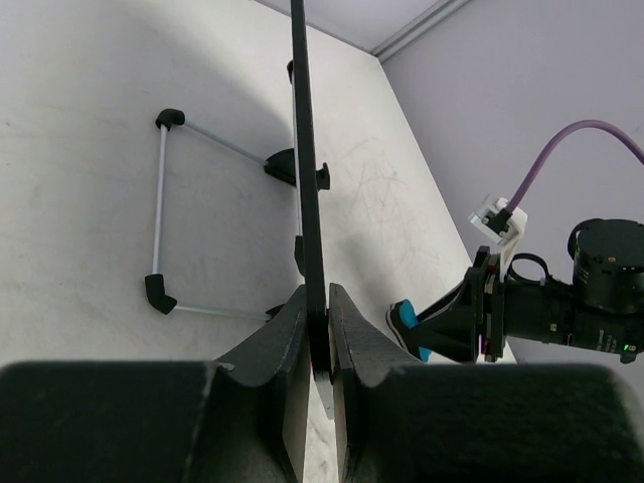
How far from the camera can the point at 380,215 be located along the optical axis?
542 millimetres

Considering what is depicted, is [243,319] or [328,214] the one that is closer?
[243,319]

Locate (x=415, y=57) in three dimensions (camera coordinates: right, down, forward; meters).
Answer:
(0.190, -0.398, 0.822)

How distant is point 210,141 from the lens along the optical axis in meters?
0.332

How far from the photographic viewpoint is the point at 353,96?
0.634 metres

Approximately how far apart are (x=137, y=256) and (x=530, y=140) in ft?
2.458

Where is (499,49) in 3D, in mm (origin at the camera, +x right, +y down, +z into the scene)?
(333, -376, 743)

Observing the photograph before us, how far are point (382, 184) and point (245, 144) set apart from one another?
27.3 cm

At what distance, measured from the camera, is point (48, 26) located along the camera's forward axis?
0.253 metres

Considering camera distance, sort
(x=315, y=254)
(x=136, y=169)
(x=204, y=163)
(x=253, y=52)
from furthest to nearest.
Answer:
(x=253, y=52) → (x=204, y=163) → (x=136, y=169) → (x=315, y=254)

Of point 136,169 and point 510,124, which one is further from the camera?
point 510,124

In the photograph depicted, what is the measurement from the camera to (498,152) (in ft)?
2.562

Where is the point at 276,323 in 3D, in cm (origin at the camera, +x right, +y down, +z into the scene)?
(-1.3, 2.0, 10.3)

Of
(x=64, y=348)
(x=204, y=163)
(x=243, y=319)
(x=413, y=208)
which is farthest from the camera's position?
(x=413, y=208)

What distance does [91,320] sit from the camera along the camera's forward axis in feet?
0.682

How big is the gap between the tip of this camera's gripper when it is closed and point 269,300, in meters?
0.173

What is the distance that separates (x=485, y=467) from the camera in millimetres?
29

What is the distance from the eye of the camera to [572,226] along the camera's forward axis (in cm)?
74.5

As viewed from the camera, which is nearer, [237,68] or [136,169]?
[136,169]

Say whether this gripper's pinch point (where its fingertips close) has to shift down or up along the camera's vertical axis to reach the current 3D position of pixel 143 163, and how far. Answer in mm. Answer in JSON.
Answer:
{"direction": "up", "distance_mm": 75}

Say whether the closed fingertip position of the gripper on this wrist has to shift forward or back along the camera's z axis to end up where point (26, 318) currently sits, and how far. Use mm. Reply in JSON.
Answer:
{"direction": "forward", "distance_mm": 37}

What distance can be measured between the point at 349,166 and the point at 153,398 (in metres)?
0.507

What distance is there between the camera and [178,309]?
250mm

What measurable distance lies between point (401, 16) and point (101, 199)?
72.0 centimetres

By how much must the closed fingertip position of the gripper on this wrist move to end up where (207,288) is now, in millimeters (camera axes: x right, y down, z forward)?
(-79, 11, 124)

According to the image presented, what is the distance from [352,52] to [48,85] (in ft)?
1.914

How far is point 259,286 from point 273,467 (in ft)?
0.801
